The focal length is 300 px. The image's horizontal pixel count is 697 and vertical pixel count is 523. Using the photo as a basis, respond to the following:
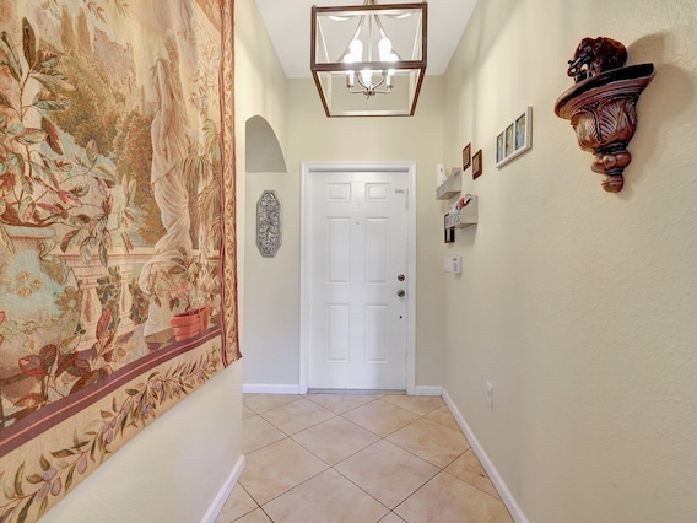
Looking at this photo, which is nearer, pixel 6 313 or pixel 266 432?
pixel 6 313

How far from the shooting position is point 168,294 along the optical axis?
1.01 m

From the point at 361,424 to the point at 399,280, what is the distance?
1172 mm

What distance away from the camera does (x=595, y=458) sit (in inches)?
35.7

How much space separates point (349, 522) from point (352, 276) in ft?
5.56

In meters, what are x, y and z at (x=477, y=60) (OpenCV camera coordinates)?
(0.80, -1.24, 1.86)

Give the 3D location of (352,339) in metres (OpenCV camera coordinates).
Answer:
(0.04, 0.70, 2.72)

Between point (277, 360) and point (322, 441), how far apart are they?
0.89m

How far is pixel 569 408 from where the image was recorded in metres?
1.02

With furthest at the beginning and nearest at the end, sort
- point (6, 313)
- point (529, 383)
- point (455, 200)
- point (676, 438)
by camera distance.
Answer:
point (455, 200) → point (529, 383) → point (676, 438) → point (6, 313)

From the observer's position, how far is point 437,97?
265 centimetres

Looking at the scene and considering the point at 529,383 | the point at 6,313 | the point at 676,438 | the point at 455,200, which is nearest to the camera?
the point at 6,313

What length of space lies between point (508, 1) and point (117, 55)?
1.70m

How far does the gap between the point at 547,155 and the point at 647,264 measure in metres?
0.58

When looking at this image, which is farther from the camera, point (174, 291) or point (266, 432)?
point (266, 432)

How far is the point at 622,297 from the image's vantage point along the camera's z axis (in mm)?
814

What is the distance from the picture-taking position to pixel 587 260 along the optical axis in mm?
944

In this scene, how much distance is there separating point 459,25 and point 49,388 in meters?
2.73

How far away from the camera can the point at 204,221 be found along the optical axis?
4.00ft

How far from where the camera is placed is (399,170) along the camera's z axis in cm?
264

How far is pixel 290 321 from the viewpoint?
8.77 ft

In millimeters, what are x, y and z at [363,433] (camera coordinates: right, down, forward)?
(106, 1170, 2056)

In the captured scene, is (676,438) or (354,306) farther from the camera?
(354,306)
